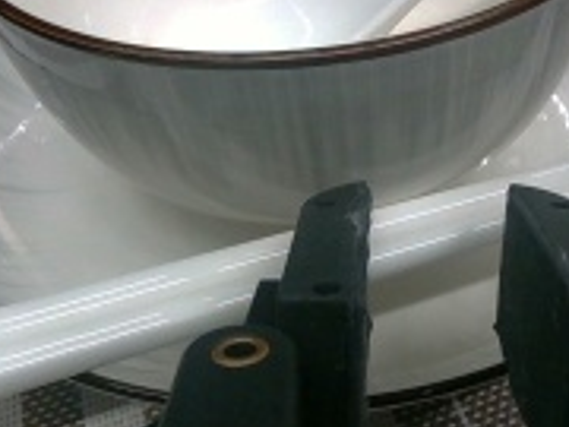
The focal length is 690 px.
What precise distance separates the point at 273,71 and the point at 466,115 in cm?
3.2

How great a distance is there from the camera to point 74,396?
142mm

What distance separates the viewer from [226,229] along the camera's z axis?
0.158 metres

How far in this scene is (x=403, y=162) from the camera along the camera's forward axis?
105 millimetres

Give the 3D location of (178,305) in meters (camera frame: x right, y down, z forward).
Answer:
(-0.015, 0.013, 0.099)

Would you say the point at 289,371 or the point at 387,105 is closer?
the point at 289,371

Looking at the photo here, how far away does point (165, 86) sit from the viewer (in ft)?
0.299

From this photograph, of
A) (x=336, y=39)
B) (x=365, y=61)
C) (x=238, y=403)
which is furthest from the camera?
(x=336, y=39)

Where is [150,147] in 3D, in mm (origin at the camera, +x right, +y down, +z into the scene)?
(-19, -10, 104)

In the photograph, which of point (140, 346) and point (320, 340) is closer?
point (320, 340)

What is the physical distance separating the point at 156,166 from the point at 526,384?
6.3 cm

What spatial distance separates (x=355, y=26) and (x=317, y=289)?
8.0 centimetres

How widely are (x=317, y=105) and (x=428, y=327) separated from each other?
0.055 meters

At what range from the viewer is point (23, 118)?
0.178m

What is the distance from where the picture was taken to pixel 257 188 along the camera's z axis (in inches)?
4.08

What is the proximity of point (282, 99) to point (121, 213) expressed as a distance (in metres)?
0.084

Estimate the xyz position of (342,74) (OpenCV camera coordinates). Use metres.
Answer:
(0.008, -0.018, 0.087)

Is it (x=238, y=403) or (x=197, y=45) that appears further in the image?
(x=197, y=45)

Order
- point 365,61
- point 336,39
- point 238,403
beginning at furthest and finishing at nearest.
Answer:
1. point 336,39
2. point 365,61
3. point 238,403

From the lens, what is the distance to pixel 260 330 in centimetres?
7.2

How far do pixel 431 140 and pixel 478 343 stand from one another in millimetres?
34

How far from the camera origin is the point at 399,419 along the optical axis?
0.129m

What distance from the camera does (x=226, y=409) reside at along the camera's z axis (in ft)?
0.200
